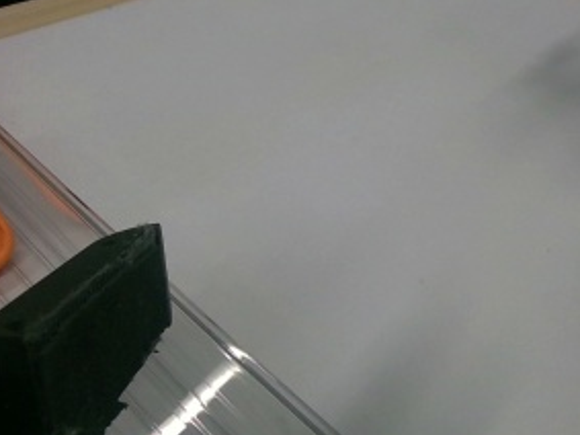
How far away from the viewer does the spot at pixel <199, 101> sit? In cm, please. 28.9 cm.
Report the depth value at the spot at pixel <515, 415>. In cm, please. The spot at pixel <515, 415> sits about 16.3 cm away.
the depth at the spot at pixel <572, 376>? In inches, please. Estimated at 6.8 in.
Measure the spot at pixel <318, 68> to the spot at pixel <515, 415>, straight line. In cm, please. Somewhere around 25.1 cm.
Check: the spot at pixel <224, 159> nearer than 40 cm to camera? yes
